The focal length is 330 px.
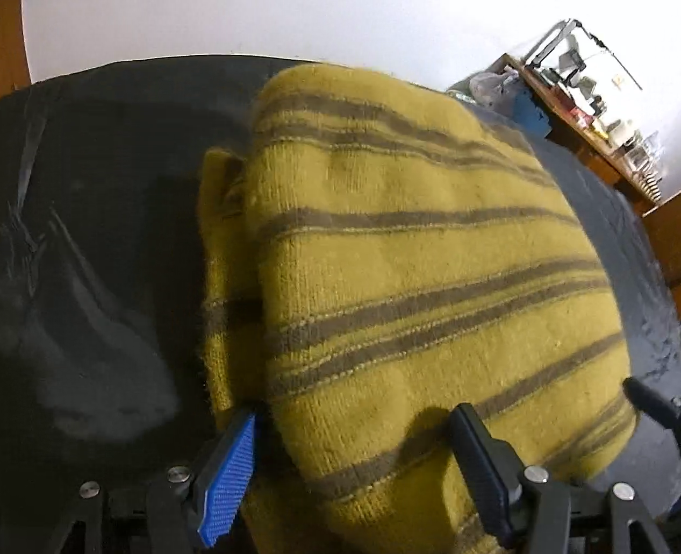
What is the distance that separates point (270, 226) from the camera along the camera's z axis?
0.312ft

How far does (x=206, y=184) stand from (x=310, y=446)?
0.109m

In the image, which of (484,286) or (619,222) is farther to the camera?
(619,222)

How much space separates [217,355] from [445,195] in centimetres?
11.5

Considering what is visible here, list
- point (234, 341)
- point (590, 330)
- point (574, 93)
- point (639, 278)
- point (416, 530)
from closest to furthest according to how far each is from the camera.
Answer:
point (416, 530) → point (234, 341) → point (590, 330) → point (639, 278) → point (574, 93)

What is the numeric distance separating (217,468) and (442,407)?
70 mm

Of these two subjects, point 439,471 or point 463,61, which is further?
point 463,61

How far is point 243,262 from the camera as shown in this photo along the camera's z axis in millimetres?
109

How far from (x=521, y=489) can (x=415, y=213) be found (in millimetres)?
104

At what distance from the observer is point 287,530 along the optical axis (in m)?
0.077

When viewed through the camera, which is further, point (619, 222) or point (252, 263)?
point (619, 222)

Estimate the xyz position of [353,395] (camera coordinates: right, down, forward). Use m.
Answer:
(0.003, 0.032, 0.085)

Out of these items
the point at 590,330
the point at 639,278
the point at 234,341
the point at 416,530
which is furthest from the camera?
the point at 639,278

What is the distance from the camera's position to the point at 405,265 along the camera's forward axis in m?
0.115

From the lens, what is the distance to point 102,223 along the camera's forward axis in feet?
0.437

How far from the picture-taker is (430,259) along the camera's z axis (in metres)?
0.122

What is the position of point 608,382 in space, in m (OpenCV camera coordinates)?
(0.148, 0.053, 0.129)

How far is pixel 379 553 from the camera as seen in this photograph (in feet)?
0.222

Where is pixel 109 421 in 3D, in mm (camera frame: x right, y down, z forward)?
(-95, 54, 99)

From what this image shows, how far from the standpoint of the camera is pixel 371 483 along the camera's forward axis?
0.244 feet

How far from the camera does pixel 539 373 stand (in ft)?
0.380

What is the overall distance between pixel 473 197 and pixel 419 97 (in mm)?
58

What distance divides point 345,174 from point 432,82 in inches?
60.64
